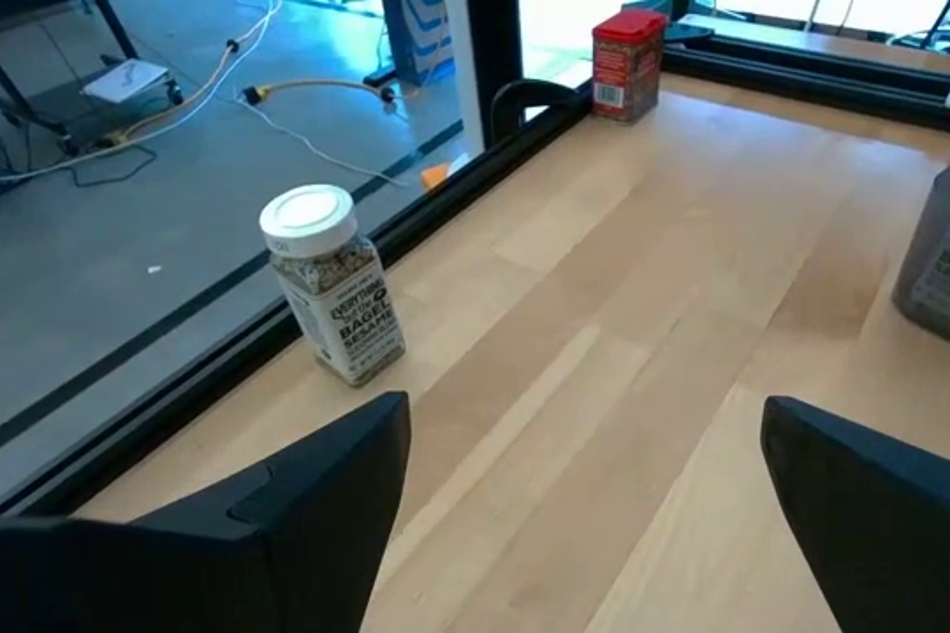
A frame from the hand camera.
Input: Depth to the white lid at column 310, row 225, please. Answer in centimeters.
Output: 26.6 cm
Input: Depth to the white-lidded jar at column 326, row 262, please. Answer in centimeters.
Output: 27.8 cm
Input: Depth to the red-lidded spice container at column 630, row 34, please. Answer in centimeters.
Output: 48.0 cm
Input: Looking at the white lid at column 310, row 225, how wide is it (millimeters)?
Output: 42 mm
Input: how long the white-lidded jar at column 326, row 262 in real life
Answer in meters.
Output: 0.111 m
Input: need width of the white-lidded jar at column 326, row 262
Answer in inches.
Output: 2.0 in
